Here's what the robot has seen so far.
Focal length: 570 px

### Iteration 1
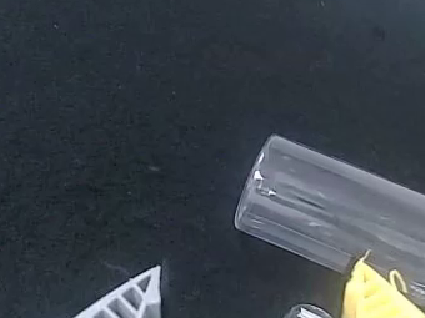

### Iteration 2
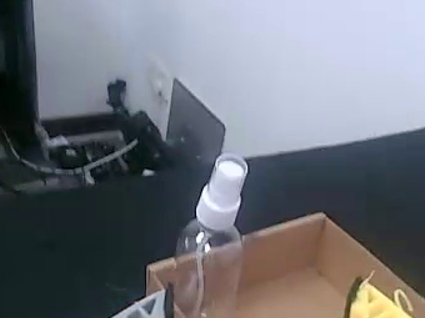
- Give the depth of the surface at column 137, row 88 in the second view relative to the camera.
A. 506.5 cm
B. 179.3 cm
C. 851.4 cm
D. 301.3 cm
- B.
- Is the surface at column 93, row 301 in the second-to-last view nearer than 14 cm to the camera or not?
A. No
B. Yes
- A.
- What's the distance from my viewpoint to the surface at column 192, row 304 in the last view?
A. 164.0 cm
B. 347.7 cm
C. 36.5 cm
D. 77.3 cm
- C.
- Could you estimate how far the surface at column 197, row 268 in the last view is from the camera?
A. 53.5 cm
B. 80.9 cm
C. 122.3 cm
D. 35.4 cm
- D.
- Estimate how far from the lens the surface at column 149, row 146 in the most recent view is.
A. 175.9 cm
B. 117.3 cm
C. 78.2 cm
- A.
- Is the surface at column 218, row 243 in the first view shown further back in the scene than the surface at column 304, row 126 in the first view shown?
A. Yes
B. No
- B.
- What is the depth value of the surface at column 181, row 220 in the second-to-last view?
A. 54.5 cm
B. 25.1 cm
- B.
